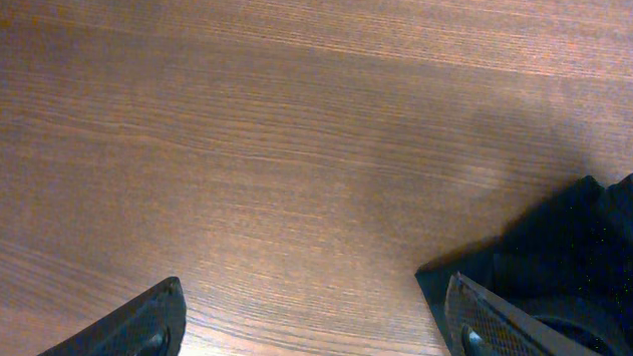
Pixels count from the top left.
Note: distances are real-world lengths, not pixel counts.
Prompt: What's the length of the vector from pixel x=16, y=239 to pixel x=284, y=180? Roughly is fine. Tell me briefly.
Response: Just about 27 cm.

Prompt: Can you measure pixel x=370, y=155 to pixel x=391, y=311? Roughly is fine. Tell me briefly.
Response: approx 14 cm

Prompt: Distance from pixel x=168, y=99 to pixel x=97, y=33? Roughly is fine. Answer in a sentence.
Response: The distance is about 10 cm.

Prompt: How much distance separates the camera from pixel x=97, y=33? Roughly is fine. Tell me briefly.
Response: 32 cm.

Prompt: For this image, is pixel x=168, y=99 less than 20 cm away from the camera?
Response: no

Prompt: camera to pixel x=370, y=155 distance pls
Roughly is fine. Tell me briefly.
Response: Looks like 29 cm.

